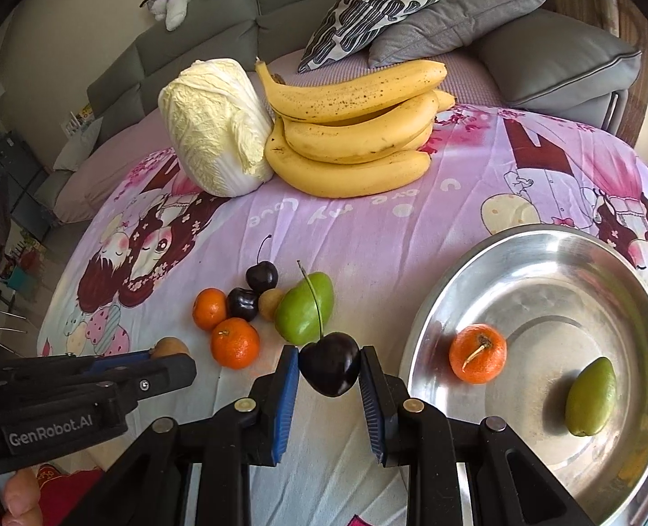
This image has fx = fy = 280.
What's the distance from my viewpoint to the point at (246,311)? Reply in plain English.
The z-distance from the camera to the point at (246,311) is 22 cm.
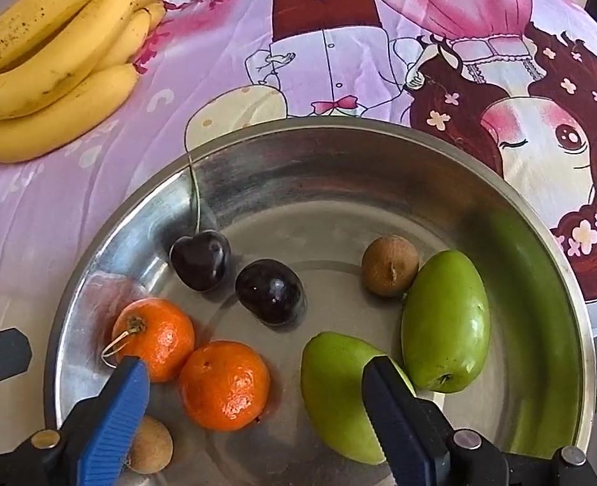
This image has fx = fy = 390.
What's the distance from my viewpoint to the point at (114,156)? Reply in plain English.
The z-distance from the camera to the point at (114,156) is 22 cm.
